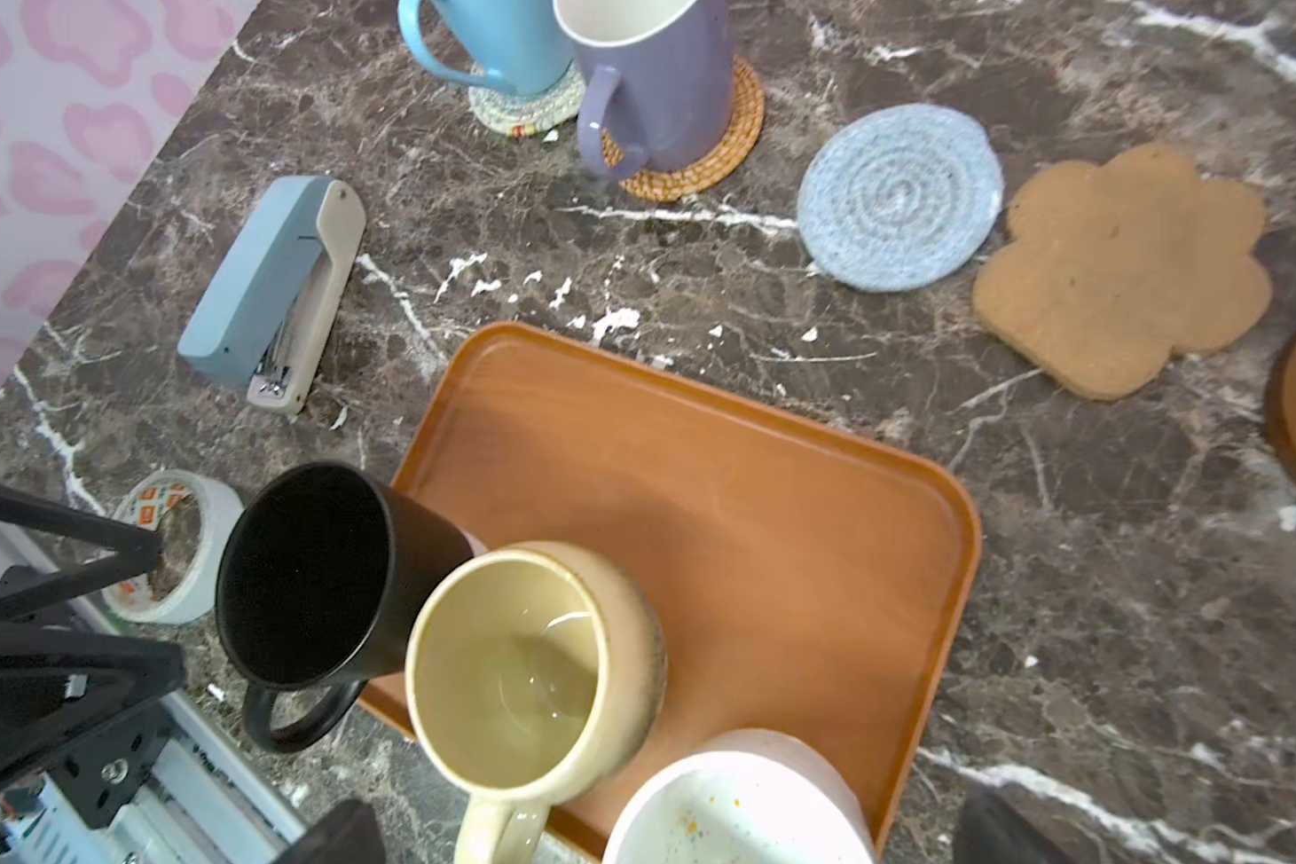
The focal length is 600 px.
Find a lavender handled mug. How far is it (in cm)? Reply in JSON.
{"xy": [641, 10], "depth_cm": 32.8}
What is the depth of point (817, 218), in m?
0.335
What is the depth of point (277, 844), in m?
0.334
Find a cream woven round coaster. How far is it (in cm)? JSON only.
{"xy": [517, 117], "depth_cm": 41.3}
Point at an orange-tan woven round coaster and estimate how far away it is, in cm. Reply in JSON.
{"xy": [664, 187], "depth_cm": 36.9}
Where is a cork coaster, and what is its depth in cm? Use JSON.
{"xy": [1126, 276], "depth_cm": 28.4}
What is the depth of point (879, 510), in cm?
29.0
